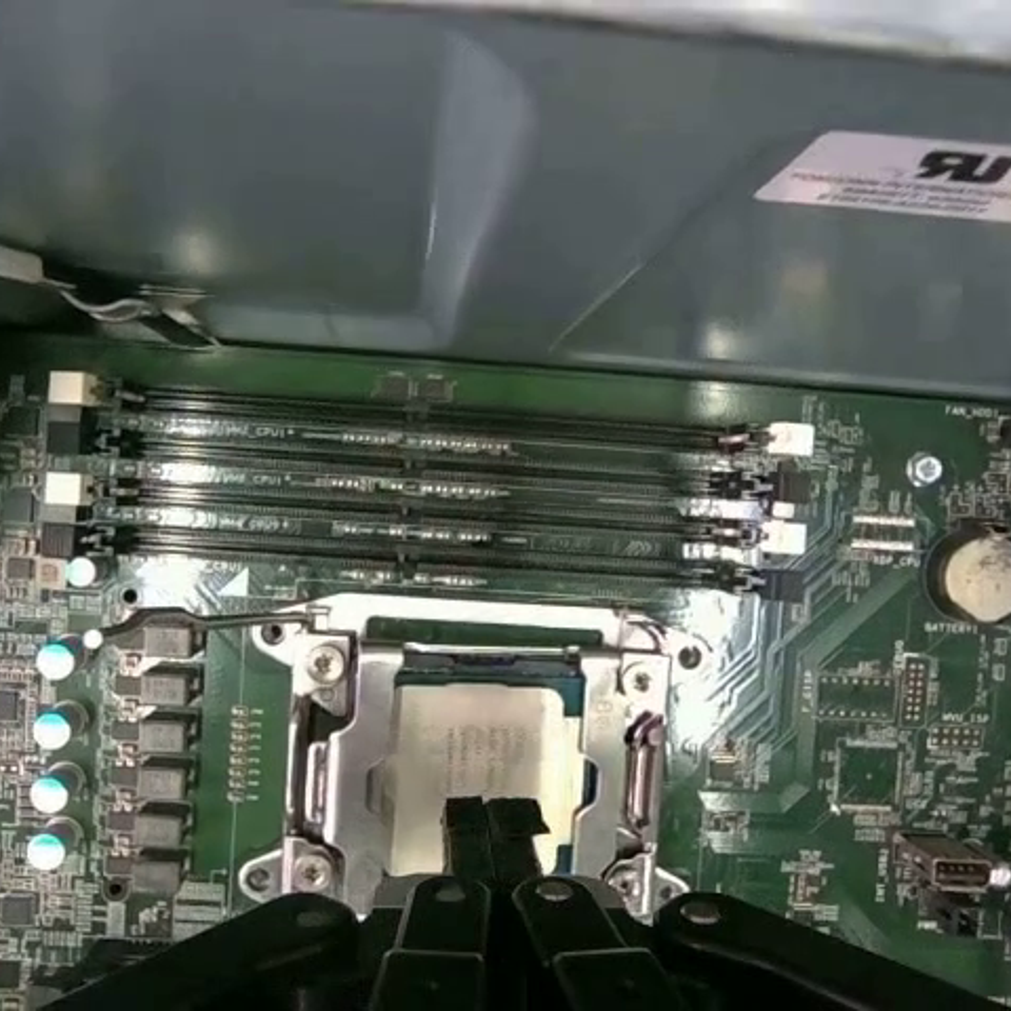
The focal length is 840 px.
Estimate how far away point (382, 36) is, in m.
0.07
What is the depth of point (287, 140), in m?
0.09
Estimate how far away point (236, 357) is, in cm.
18.3
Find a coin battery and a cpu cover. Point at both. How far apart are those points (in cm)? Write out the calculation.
Coin battery: pixel (980, 571), depth ≈ 18.8 cm
Cpu cover: pixel (639, 761), depth ≈ 18.6 cm
Difference in the image plane ≈ 8.9 cm
Depth difference = 18.8 − 18.6 = 0.2 cm
Distance = √(difference in the image plane² + depth difference²) = √(8.9² + 0.2²) = 8.9 cm
